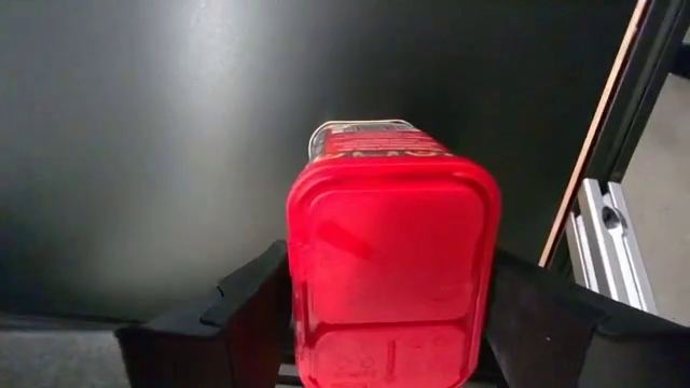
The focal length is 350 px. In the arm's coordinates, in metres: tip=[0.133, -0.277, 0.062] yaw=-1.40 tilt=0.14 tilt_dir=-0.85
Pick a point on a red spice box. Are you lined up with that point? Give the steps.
Red spice box: at (390, 259)
Going straight down, the gripper lands at: (380, 258)
Offset right in the image ≈ -0.003 m
Offset up in the image ≈ 0.013 m
Image right, in the arm's axes = (cos(yaw), sin(yaw)) = (cos(-1.40), sin(-1.40)) = (0.170, -0.985)
Image up, in the arm's axes = (-sin(yaw), cos(yaw)) = (0.985, 0.170)
Move = offset right × image right + offset up × image up = -0.003 × (0.170, -0.985) + 0.013 × (0.985, 0.170) = (0.012, 0.005) m
Target = tip + move = (0.133, -0.277) + (0.012, 0.005) = (0.145, -0.272) m
Length of the move = √(0.012² + 0.005²) = 0.013 m
Lined up (within 0.02 m)? 0.013 < 0.02, so yes
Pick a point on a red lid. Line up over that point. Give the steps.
Red lid: at (302, 269)
Going straight down, the gripper lands at: (380, 258)
Offset right in the image ≈ -0.024 m
Offset up in the image ≈ 0.010 m (as if seen from straight overhead; perspective puts the point's pixel below the landing spot)
Image right, in the arm's axes = (cos(yaw), sin(yaw)) = (cos(-1.40), sin(-1.40)) = (0.170, -0.985)
Image up, in the arm's axes = (-sin(yaw), cos(yaw)) = (0.985, 0.170)
Move = offset right × image right + offset up × image up = -0.024 × (0.170, -0.985) + 0.010 × (0.985, 0.170) = (0.006, 0.025) m
Target = tip + move = (0.133, -0.277) + (0.006, 0.025) = (0.139, -0.252) m
Length of the move = √(0.006² + 0.025²) = 0.026 m
Lined up already (within 0.02 m)? 0.026 ≥ 0.02, so no
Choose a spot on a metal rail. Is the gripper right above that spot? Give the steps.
Metal rail: at (606, 232)
Going straight down, the gripper lands at: (380, 258)
Offset right in the image ≈ 0.114 m
Offset up in the image ≈ -0.011 m (as if seen from straight overhead; perspective puts the point's pixel above the landing spot)
Image right, in the arm's axes = (cos(yaw), sin(yaw)) = (cos(-1.40), sin(-1.40)) = (0.170, -0.985)
Image up, in the arm's axes = (-sin(yaw), cos(yaw)) = (0.985, 0.170)
Move = offset right × image right + offset up × image up = 0.114 × (0.170, -0.985) + (-0.011) × (0.985, 0.170) = (0.009, -0.114) m
Target = tip + move = (0.133, -0.277) + (0.009, -0.114) = (0.142, -0.391) m
Length of the move = √(0.009² + (-0.114)²) = 0.114 m
Lined up (within 0.02 m)? 0.114 ≥ 0.02, so no
